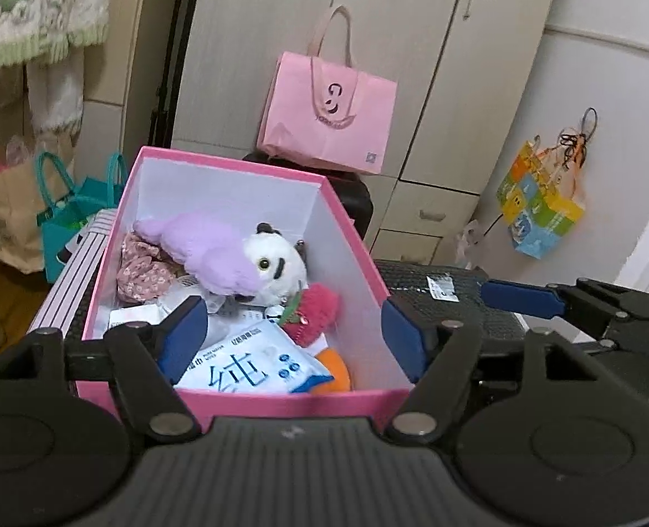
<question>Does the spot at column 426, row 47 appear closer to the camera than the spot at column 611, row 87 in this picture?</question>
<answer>No.</answer>
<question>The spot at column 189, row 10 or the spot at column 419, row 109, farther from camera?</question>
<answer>The spot at column 419, row 109.</answer>
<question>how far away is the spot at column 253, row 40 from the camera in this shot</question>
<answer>Roughly 94.1 centimetres.</answer>
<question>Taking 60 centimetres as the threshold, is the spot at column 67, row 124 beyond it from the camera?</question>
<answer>Yes.</answer>
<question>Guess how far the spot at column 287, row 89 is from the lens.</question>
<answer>Roughly 95.2 centimetres.</answer>
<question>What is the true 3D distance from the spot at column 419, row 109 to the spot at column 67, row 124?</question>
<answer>Roughly 105.6 centimetres.</answer>
